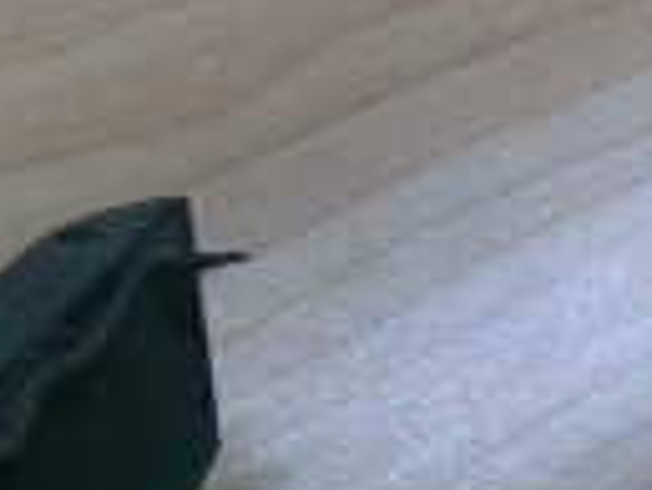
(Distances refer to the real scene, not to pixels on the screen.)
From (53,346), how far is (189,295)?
21mm

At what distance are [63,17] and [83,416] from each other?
0.081m

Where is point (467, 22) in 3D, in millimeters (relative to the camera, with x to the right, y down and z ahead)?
(20, -31, 151)

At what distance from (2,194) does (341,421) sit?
0.048 metres

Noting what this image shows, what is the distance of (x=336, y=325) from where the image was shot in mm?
129

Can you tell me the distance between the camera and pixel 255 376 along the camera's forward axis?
0.415 ft

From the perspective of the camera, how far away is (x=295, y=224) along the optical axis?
13.6cm

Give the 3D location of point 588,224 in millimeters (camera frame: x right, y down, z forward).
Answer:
(33, -3, 136)

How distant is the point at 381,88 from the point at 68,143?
39 millimetres

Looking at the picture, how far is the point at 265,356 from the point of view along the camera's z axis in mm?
128

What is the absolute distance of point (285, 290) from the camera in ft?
0.432

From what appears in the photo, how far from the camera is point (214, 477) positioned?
121 mm

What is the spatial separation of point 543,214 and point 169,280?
5.6 centimetres

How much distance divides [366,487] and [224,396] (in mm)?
19

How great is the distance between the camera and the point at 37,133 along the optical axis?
142 millimetres

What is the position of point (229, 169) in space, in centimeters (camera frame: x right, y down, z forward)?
(-1.1, -0.9, 14.0)

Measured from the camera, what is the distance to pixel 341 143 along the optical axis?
0.142 meters

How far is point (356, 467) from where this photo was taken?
0.121 m
